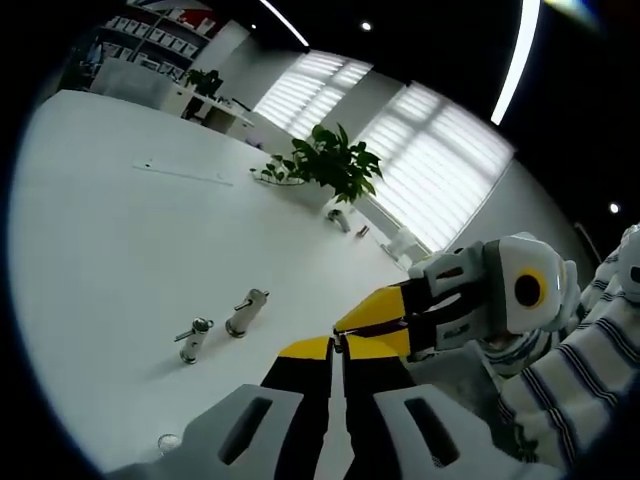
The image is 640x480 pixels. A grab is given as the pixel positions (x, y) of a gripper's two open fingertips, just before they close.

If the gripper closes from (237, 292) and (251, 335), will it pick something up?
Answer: Yes

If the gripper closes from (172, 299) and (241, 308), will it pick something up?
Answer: No

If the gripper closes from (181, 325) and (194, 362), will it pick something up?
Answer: Yes

